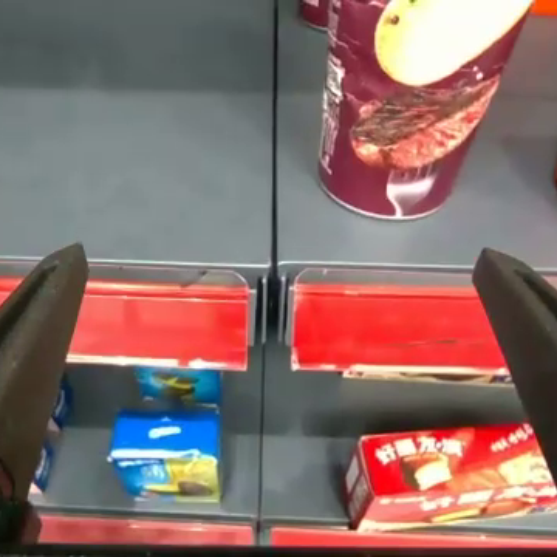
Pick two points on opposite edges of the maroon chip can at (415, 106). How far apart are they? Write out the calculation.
Physical span ≈ 6.4 cm
Edge pixels: (323, 100), (485, 111)
Span in pixels = √((485 − 323)² + (111 − 100)²) = 162 px
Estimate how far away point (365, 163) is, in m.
0.216
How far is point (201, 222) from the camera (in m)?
0.237
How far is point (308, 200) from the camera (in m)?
0.244
